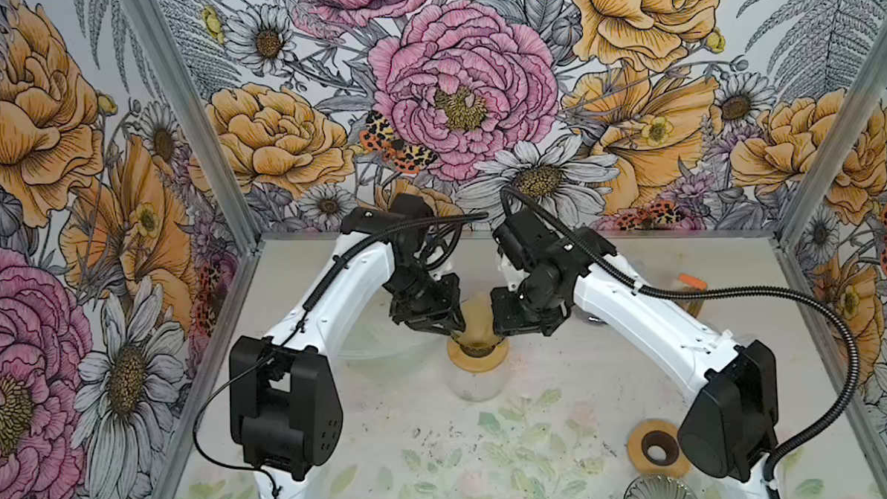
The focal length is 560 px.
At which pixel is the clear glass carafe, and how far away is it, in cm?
(475, 387), 100.5 cm
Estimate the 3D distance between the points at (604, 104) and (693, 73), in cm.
16.2
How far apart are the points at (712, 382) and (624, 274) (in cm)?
15.2
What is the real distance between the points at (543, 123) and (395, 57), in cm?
29.4
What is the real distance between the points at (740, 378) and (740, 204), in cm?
75.2
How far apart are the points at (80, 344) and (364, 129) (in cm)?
58.7
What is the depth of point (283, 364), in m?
0.56
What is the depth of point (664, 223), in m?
1.28
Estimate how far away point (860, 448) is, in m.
0.94
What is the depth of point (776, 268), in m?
1.21
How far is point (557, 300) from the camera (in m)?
0.73
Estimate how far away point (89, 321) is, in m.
0.79
